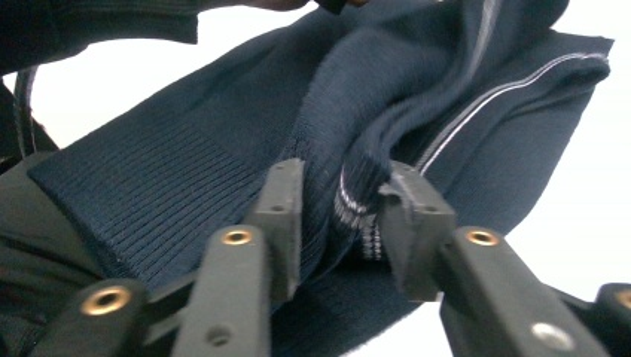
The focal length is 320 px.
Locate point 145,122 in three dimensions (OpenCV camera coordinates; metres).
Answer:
(-0.089, -0.029, 0.168)

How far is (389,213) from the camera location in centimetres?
9.2

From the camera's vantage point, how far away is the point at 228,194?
13.5 cm

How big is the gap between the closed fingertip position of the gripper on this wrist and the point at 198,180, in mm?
65

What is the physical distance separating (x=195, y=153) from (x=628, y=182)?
9.29 inches

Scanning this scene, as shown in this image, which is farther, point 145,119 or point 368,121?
point 145,119

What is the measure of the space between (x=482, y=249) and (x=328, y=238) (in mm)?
50

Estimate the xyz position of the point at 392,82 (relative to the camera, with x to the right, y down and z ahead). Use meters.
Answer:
(0.032, -0.040, 0.134)

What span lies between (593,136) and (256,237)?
0.783 ft

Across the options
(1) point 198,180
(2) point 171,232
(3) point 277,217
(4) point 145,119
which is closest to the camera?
(3) point 277,217

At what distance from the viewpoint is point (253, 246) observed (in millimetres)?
66

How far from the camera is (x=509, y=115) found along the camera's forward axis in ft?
0.607

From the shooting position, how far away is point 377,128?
114 mm

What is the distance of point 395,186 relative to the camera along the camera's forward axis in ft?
0.302

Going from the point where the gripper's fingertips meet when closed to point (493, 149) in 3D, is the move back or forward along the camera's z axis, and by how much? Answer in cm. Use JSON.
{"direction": "forward", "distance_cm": 6.0}

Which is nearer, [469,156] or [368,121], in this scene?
[368,121]

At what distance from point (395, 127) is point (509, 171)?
0.084 metres

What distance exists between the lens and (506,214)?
16.0cm

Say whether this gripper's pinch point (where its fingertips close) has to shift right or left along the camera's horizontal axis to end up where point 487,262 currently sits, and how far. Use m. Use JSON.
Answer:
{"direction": "right", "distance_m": 0.024}

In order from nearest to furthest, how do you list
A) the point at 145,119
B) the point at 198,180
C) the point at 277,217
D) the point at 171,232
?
the point at 277,217, the point at 171,232, the point at 198,180, the point at 145,119

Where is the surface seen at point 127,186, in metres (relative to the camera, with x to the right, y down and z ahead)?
(-0.080, 0.004, 0.138)

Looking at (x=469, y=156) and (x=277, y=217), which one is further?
(x=469, y=156)

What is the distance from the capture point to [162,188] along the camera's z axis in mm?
134

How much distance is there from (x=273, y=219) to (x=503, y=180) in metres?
0.141

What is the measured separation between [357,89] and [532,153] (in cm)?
11.7

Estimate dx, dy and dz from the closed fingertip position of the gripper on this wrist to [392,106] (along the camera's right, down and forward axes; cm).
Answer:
(2.2, -3.6, 1.9)

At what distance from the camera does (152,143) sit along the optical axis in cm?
15.9
